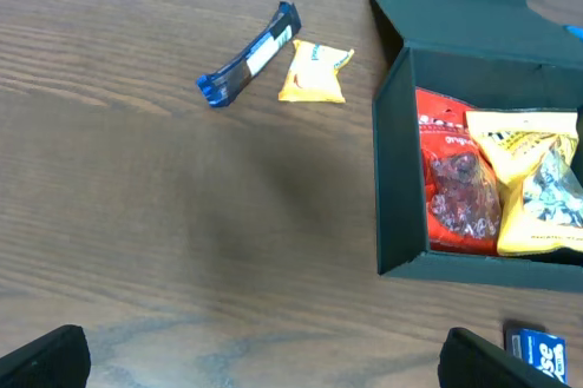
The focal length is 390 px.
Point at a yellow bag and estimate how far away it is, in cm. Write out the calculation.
Pixel: (312, 86)
Endpoints: (311, 100), (321, 46)
Size in the image = √((321 - 311)² + (100 - 46)²) = 55 px
Actual size ≈ 5.3 cm
Depth = focal length · actual size / size in the image = 390 · 5.3 / 55 = 37.6 cm
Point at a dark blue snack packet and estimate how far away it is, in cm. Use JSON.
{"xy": [220, 84], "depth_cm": 35.3}
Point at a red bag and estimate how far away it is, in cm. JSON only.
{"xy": [464, 212], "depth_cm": 31.2}
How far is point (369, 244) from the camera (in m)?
0.338
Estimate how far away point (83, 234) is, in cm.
32.1
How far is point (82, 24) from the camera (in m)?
0.396
